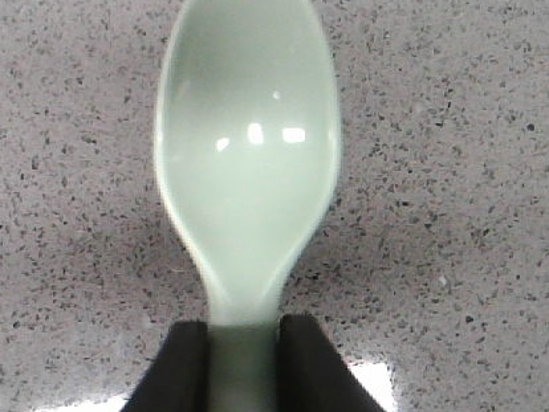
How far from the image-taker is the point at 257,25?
143 millimetres

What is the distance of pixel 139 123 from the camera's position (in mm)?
264

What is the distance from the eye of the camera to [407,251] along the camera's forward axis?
0.266 meters

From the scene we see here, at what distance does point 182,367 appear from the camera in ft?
0.316

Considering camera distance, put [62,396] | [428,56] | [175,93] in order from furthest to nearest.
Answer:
[428,56]
[62,396]
[175,93]

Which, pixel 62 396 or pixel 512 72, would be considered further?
pixel 512 72

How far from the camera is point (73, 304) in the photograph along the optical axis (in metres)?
0.255

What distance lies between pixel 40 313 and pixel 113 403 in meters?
0.045

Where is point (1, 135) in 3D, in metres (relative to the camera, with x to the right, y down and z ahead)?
(-0.110, -0.028, 0.260)

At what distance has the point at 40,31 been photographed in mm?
265

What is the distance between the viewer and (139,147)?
0.263 meters

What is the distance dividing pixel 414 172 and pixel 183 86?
0.494ft

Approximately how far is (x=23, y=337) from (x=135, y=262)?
2.04 inches

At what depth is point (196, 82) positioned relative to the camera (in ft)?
0.459

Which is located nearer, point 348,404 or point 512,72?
point 348,404

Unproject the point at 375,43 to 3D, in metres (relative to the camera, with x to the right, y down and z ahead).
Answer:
(0.042, -0.067, 0.274)

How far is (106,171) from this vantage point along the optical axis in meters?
0.261

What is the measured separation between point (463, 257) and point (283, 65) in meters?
0.153

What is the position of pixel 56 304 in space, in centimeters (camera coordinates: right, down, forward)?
(-8.6, 3.9, 25.5)

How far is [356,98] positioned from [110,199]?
0.353ft

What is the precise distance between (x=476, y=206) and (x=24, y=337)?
0.186m

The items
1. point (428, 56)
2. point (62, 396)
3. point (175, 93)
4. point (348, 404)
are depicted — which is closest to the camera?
point (348, 404)

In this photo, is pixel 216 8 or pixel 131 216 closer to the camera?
pixel 216 8
